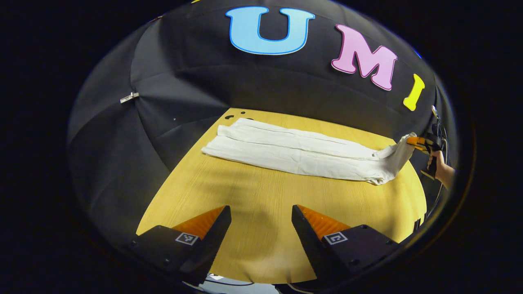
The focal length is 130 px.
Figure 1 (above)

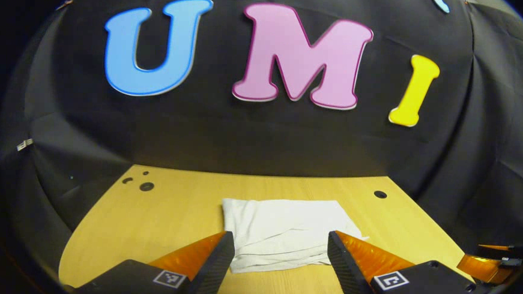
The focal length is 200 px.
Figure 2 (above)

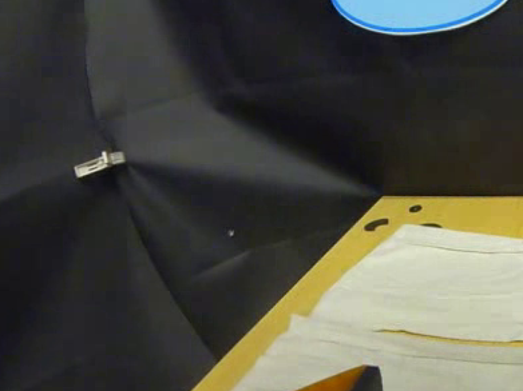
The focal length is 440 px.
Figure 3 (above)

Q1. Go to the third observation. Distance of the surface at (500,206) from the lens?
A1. 616mm

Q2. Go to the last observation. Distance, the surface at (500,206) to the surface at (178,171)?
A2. 606mm

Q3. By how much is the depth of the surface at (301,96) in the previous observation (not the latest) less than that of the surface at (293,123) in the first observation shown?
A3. 103mm

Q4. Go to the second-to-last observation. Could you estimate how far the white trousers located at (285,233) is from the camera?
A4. 421mm

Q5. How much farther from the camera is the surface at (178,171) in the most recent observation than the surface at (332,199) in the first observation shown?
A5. 557mm

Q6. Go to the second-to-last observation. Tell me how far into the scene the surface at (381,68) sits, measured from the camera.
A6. 428mm

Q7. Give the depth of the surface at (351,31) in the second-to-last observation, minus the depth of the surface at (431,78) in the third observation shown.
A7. -181mm

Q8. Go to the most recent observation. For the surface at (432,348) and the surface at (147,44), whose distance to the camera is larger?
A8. The surface at (147,44)

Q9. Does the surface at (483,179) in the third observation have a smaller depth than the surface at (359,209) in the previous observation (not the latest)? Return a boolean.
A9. False

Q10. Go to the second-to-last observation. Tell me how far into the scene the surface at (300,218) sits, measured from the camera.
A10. 458mm

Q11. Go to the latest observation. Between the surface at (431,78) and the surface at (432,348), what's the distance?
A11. 419mm

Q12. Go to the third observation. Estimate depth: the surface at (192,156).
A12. 843mm

